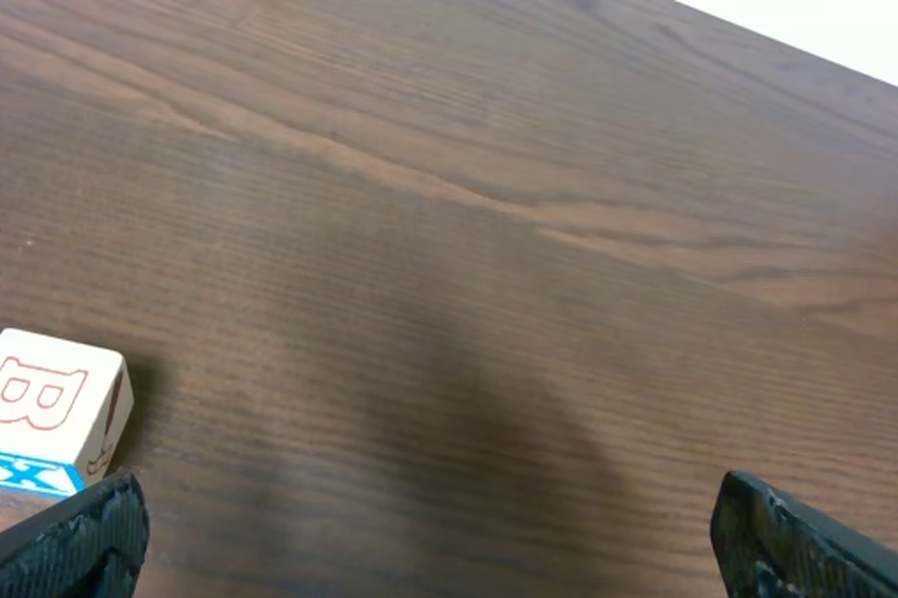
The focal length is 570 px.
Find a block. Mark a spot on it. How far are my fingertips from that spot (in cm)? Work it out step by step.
Where the fingertips would meet: at (418, 525), depth ≈ 9.5 cm
Block: at (34, 424), depth ≈ 13.3 cm
Ahead = object depth - fingertip depth = 13.3 - 9.5 = 3.8 cm
Right of the fingertips ≈ -9.0 cm
Down from the fingertips ≈ -0.9 cm
Straight-line distance = √(ahead² + right² + down²) = √(3.8² + (-9.0)² + (-0.9)²) = 9.8 cm
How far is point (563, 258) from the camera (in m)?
0.261
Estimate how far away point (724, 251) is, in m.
0.300
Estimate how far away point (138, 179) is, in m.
0.220
